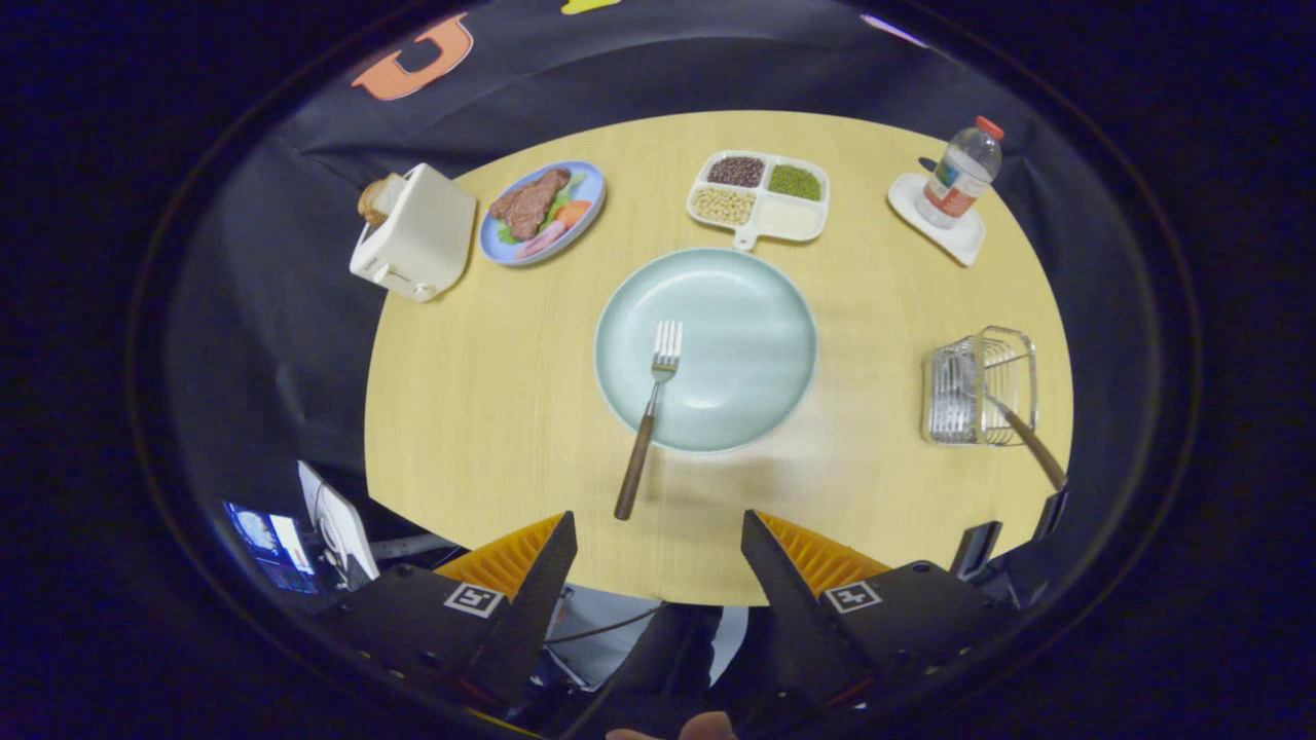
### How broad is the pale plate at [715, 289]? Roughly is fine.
Approximately 21 centimeters.

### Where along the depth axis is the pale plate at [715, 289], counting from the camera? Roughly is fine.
Depth: 32 centimeters.

